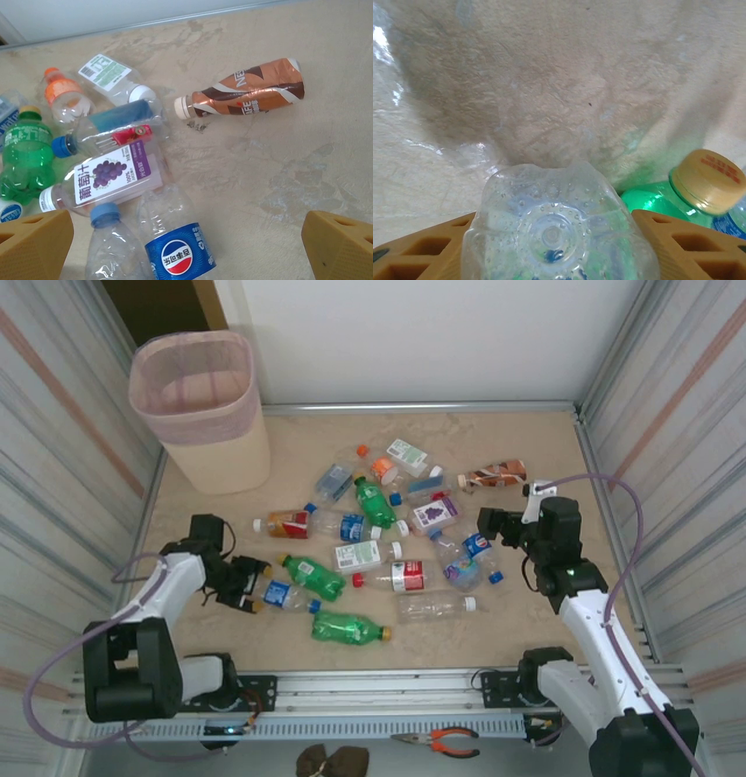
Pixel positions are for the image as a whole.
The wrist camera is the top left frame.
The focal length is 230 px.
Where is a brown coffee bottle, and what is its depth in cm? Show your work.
Position in the image: (245, 96)
Endpoints: (176, 114), (302, 76)
Span in the image = sqrt((302 - 176)^2 + (114 - 76)^2) = 132 px
Actual span: about 16.2 cm
Distance from the camera = focal length * actual span / span in the image = 230 * 16.2 / 132 = 28.2 cm
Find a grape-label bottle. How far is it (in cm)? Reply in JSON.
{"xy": [107, 175], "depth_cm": 27.1}
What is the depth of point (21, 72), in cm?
51.0
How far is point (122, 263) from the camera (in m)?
0.215
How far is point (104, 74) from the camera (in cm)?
37.5
